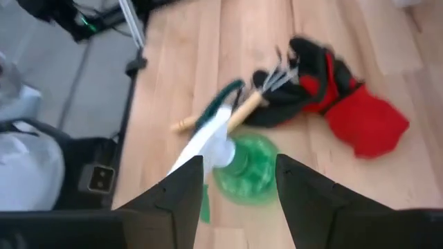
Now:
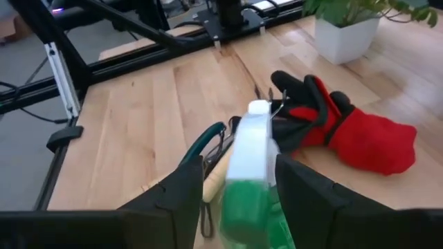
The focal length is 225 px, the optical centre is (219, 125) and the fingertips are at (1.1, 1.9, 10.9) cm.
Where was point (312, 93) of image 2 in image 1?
[317, 67]
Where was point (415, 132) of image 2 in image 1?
[408, 124]
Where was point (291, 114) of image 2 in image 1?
[300, 81]
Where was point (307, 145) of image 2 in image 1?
[308, 112]
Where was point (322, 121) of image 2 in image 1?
[318, 98]
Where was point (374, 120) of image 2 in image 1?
[371, 105]
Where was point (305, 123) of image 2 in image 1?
[306, 94]
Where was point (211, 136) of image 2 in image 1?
[229, 91]
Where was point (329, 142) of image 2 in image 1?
[325, 115]
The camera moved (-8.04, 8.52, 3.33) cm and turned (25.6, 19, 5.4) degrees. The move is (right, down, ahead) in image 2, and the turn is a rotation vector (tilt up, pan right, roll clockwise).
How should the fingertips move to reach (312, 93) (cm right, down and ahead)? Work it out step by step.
In image 1: (317, 67)
Lens distortion: small
With the camera's turn undone = (317, 67) rotated by (-25.6, -19, -5.4) degrees = (234, 166)
Disparity in x = 234 - 312 = -78 px
Pixels from centre = 234 - 219 = 15 px
Depth = (focal length * move right - pixels from centre * move ahead) / disparity = (225 * (-8.04) - 15 * 3.33) / (-78) = (-1809 - 49.95) / (-78) = -1858.95 / (-78) = 23.8 cm
Right of the camera = (x - centre x) * depth / focal length = (312 - 219) * 23.8 / 225 = 9.8 cm
Down from the camera = (y - centre y) * depth / focal length = (93 - 125) * 23.8 / 225 = -3.4 cm
From the fingertips = (right, down, depth) - fingertips = (9.8, -3.4, 23.8) - (1.1, 1.9, 10.9) = (8.7, -5.3, 12.9) cm
Would the fingertips close on that exact spot? no
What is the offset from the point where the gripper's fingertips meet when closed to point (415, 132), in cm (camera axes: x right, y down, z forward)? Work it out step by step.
In image 1: (408, 124)
Lens distortion: small
With the camera's turn undone = (408, 124) rotated by (-25.6, -19, -5.4) degrees = (318, 209)
Disparity in x = 318 - 415 = -97 px
Pixels from centre = 318 - 219 = 99 px
Depth = (focal length * move right - pixels from centre * move ahead) / disparity = (225 * (-8.04) - 99 * 3.33) / (-97) = (-1809 - 329.67) / (-97) = -2138.67 / (-97) = 22.0 cm
Right of the camera: about 19.4 cm
Down from the camera: about 0.6 cm
From the fingertips = (right, down, depth) - fingertips = (19.4, 0.6, 22.0) - (1.1, 1.9, 10.9) = (18.3, -1.3, 11.1) cm
Would the fingertips close on that exact spot? no
